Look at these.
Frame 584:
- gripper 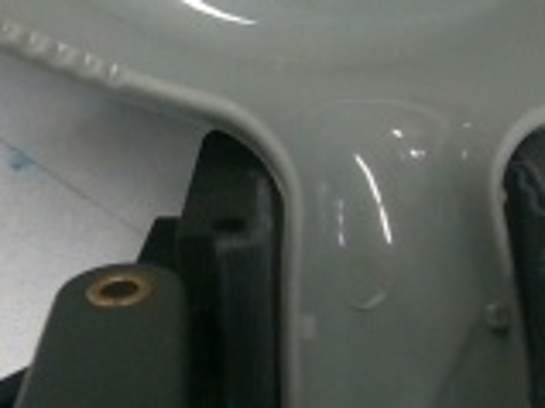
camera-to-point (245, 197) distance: 8.4 centimetres
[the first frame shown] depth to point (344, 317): 8.4 centimetres
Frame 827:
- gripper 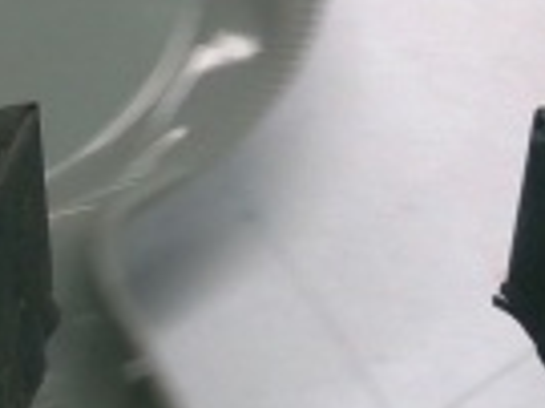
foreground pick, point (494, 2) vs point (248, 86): point (248, 86)
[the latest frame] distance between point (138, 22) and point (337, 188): 5.4 centimetres
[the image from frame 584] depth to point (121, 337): 6.9 centimetres
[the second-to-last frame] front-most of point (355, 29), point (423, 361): point (423, 361)
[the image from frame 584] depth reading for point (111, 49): 9.0 centimetres
